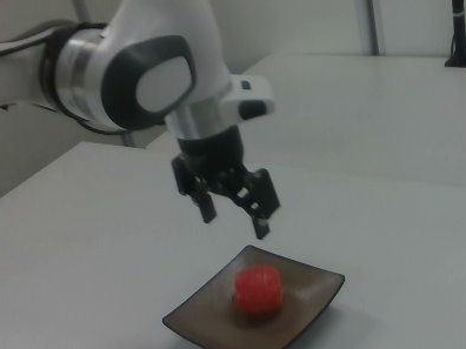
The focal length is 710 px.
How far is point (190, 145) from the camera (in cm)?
83.2
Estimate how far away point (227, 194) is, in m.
0.89
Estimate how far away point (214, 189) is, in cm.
90.7
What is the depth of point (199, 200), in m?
0.95
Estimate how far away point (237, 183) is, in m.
0.87
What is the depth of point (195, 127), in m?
0.81
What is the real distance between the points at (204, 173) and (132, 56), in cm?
20.0
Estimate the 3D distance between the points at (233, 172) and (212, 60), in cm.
14.7
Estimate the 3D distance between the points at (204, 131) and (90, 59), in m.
0.16
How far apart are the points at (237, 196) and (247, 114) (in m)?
0.11
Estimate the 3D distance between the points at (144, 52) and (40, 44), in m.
0.12
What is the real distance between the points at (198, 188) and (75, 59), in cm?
25.8
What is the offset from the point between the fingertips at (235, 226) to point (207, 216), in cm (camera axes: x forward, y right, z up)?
1.4, -4.0, 1.2
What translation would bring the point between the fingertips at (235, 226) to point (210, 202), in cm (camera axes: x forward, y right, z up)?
1.1, -3.6, 3.2
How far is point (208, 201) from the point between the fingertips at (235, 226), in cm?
5.1
